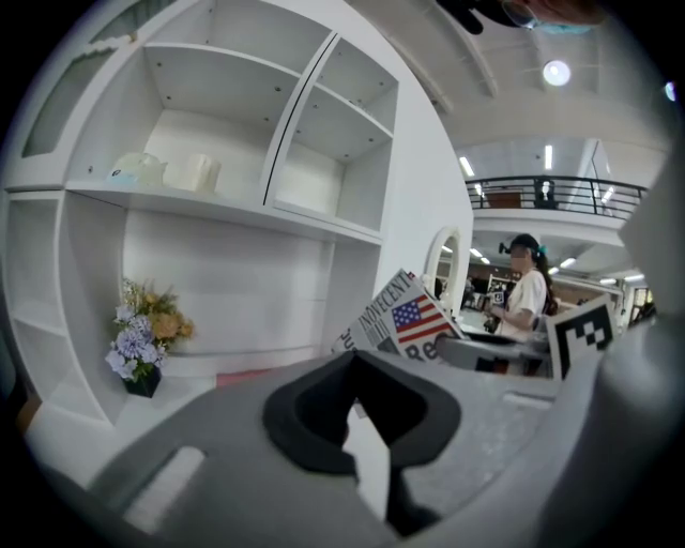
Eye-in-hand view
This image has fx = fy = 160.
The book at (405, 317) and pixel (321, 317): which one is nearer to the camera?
book at (405, 317)
